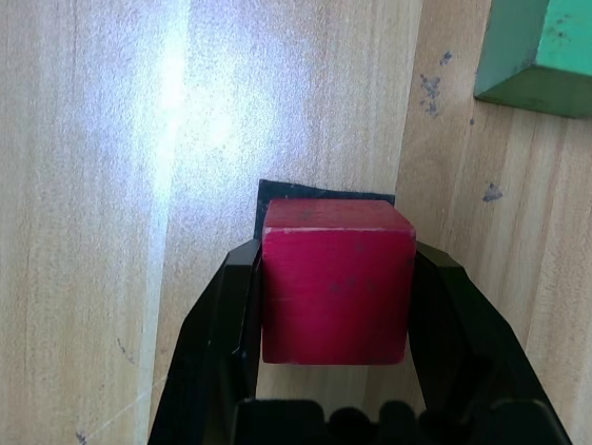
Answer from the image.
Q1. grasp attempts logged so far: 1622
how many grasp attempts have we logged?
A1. 1622 grasp attempts

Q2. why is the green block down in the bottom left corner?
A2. It's not, the green block is in the top right corner.

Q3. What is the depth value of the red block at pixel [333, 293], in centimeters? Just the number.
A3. 10.3

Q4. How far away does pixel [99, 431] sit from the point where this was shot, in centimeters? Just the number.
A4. 14.2

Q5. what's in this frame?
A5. A black gripper has a red block between its jaws above a wood-grain surface with a dark flat patch on it, and part of a green block shows in the top right corner.

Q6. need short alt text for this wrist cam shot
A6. Black gripper jaws around a red block over a wood-grain surface, green block nearby.

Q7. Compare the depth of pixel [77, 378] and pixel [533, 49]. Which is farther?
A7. pixel [77, 378]

